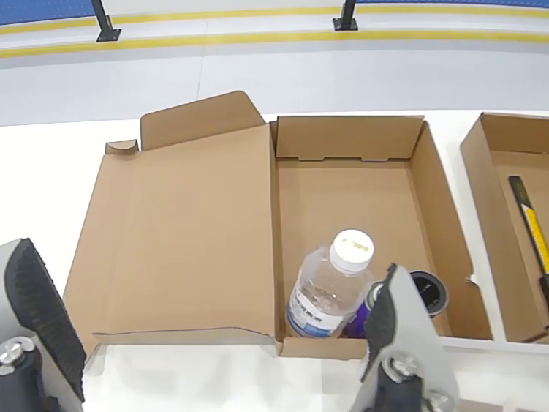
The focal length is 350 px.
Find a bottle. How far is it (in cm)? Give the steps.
Pixel: (333, 282)
Opposite edges: (302, 265), (361, 302)
Size in the image = √((361 − 302)² + (302 − 265)²) = 70 px
Actual size ≈ 5.9 cm
Distance = focal length × actual size / size in the image = 350 × 5.9 / 70 = 29.5 cm
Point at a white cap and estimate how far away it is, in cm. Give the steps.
Pixel: (353, 246)
Opposite edges: (341, 271), (361, 231)
Size in the image = √((361 − 341)² + (271 − 231)²) = 45 px
Actual size ≈ 3.4 cm
Distance = focal length × actual size / size in the image = 350 × 3.4 / 45 = 26.4 cm
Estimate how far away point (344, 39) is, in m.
2.029
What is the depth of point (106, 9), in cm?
214.6
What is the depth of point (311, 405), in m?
0.381
